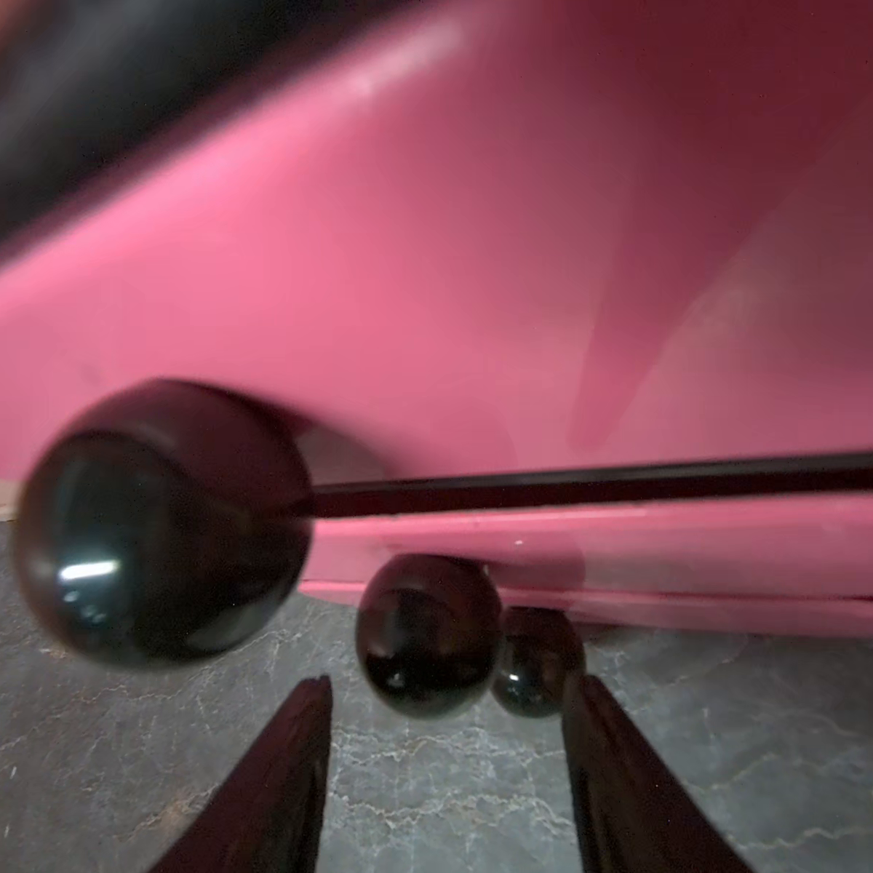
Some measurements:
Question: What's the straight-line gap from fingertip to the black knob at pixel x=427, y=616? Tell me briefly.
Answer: The black knob at pixel x=427, y=616 is located 0.7 in from the end effector's fingertips.

